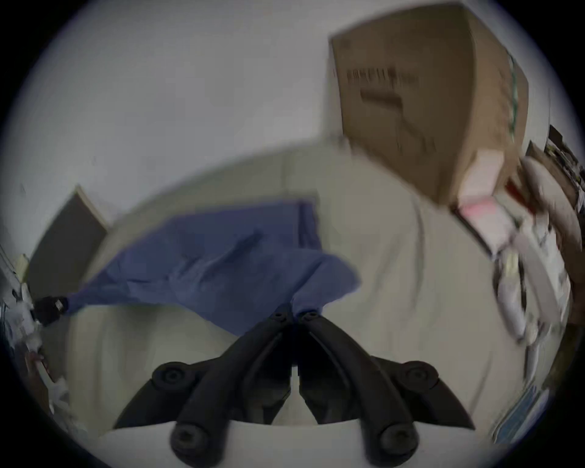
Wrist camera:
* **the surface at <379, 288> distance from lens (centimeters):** 19.2
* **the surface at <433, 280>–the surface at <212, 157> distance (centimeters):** 77.3
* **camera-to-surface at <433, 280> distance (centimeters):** 17.9
